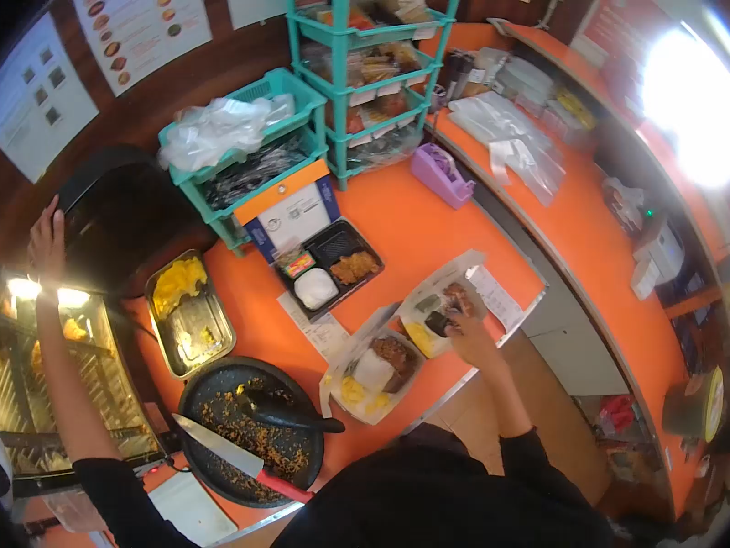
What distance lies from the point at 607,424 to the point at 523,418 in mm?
1499

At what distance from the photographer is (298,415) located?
1.698 feet

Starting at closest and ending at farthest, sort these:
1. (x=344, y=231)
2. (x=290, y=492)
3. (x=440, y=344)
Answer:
1. (x=290, y=492)
2. (x=440, y=344)
3. (x=344, y=231)

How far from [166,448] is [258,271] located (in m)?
0.51

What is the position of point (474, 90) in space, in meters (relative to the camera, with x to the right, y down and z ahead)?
(0.384, -0.662, 0.790)

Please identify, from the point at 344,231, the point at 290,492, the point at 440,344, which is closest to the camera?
the point at 290,492

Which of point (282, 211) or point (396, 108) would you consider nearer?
point (282, 211)

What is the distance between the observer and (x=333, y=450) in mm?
536

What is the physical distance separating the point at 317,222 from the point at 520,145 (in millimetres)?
656

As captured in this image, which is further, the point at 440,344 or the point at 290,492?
the point at 440,344

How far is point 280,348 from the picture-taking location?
1.943 feet

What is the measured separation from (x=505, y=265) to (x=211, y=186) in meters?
0.92

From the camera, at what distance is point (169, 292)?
61.2 centimetres

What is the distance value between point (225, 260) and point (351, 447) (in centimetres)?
56.9

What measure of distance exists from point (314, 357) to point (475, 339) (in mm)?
345

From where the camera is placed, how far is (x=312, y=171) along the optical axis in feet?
1.86

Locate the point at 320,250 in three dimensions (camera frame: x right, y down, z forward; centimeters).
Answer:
(-11.0, -5.9, 68.4)

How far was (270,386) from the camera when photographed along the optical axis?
54.3 cm

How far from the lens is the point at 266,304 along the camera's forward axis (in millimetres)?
652

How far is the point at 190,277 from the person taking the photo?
2.113 feet

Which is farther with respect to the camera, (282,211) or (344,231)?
(344,231)

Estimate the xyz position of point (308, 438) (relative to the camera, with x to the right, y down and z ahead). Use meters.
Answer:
(-0.121, 0.343, 0.507)

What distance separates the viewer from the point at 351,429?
545 mm
